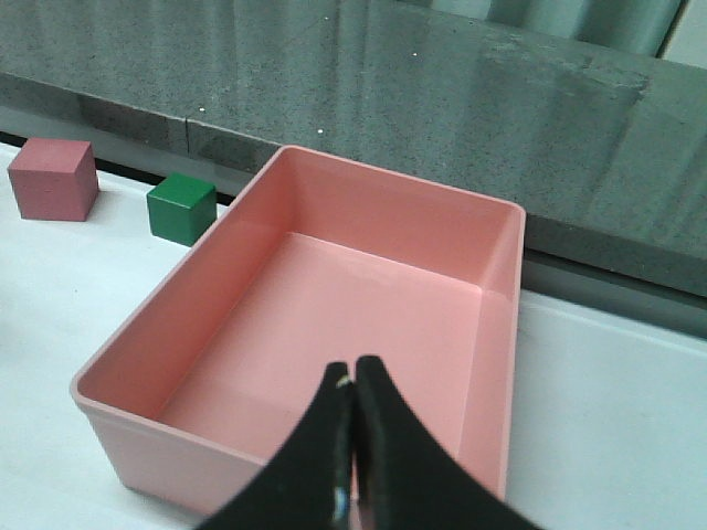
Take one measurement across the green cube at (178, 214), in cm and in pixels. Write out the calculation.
True size: about 6.7 cm
Edges: (171, 240), (190, 177)
Size in the image = sqrt((190 - 171)^2 + (240 - 177)^2) = 66 px
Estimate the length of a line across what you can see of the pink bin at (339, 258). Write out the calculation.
True size: about 25.3 cm
Edges: (126, 321), (514, 348)
Size in the image = sqrt((514 - 126)^2 + (348 - 321)^2) = 389 px
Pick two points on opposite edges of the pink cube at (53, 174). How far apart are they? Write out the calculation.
True size: about 8.1 cm
Edges: (53, 139), (53, 219)
Size in the image = 219 - 139 = 80 px
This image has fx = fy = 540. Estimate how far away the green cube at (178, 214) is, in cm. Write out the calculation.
Depth = focal length * true size / size in the image = 540 * 6.7 / 66 = 54.8 cm
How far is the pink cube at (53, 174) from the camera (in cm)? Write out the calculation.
Depth = focal length * true size / size in the image = 540 * 8.1 / 80 = 54.7 cm
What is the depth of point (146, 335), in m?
0.355
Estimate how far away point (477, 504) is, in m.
0.065
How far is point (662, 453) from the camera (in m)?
0.436
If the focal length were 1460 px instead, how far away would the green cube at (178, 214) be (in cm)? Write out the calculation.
Depth = focal length * true size / size in the image = 1460 * 6.7 / 66 = 148.2 cm
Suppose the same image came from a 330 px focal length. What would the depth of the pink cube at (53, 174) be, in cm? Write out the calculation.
Depth = focal length * true size / size in the image = 330 * 8.1 / 80 = 33.4 cm
